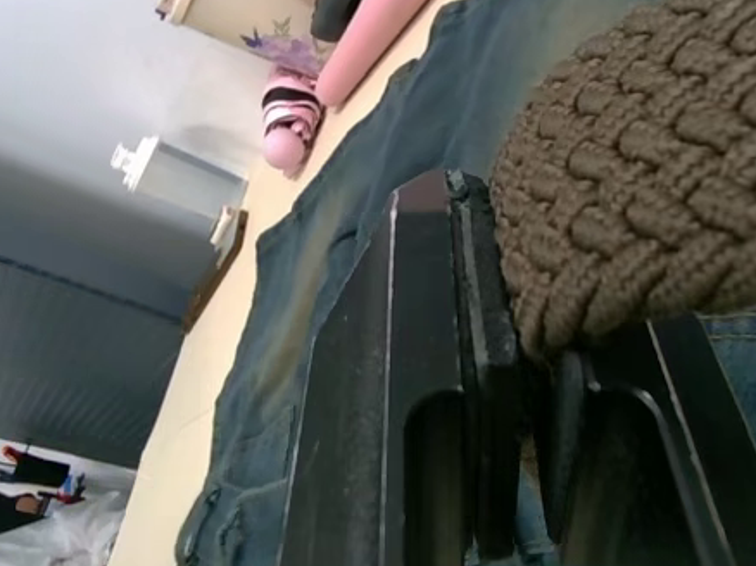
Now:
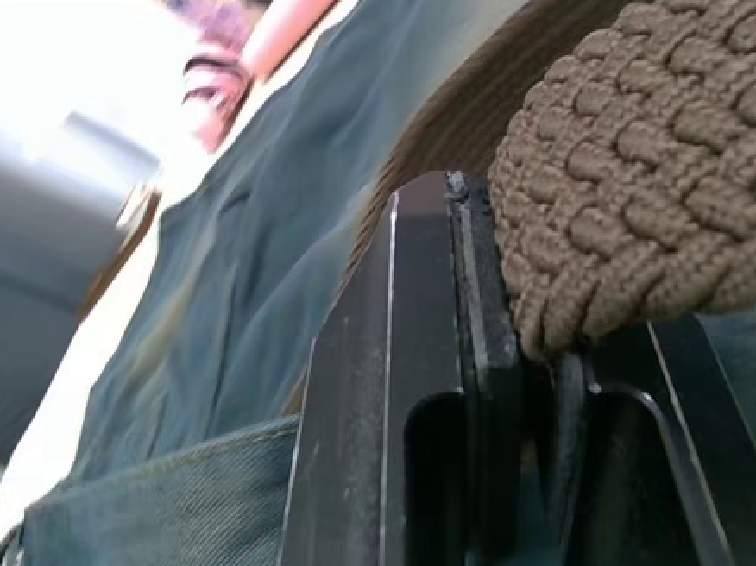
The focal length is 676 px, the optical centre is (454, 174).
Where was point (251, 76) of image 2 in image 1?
[323, 106]
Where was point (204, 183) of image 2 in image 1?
[295, 209]
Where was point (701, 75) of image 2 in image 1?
on the gripper
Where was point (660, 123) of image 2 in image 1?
on the gripper
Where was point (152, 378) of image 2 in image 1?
[278, 392]
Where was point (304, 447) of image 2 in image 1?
on the gripper
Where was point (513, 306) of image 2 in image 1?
on the gripper
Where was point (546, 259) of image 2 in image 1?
on the gripper
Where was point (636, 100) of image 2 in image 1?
on the gripper
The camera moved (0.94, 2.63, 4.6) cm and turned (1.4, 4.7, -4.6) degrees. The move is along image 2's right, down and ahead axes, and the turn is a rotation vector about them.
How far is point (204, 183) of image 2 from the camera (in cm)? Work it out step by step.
Same point in image 1: (295, 209)
Lens distortion: small
Corrected for the turn = (295, 209) rotated by (-1.4, -4.7, 4.6) degrees = (232, 211)
Parallax in x = 232 - 204 = 28 px
Pixels from centre = 232 - 454 = -222 px
Depth = (focal length × move right - pixels from centre × move ahead) / parallax = (676 × 0.94 - (-222) × 4.6) / 28 = (635.44 - (-1021.2)) / 28 = 1656.64 / 28 = 59.2 cm
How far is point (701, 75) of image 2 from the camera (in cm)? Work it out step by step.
Same point in image 1: it moves with the camera, so can't triangulate
Depth by eye ≈ 5.9 cm
